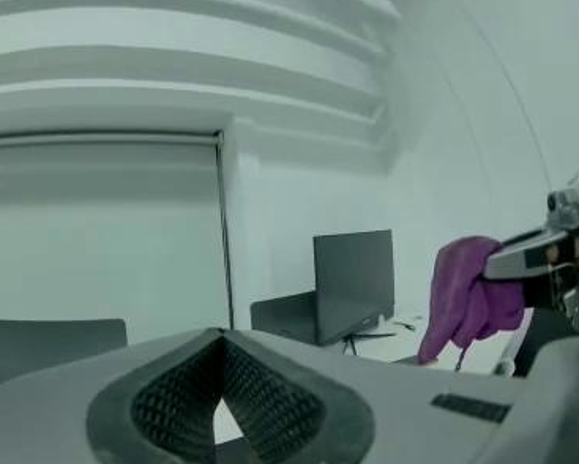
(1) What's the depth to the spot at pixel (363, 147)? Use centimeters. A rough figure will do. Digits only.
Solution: 143
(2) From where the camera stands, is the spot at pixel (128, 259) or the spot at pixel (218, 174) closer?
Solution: spot at pixel (128, 259)
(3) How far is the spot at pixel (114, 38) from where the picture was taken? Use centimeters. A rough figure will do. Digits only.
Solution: 59
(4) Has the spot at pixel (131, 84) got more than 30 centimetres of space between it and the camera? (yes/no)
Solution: Yes
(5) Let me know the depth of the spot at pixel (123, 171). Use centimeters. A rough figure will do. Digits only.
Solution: 85
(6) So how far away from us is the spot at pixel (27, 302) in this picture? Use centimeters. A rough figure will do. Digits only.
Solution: 57
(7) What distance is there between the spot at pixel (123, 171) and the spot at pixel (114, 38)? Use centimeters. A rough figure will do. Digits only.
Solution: 58
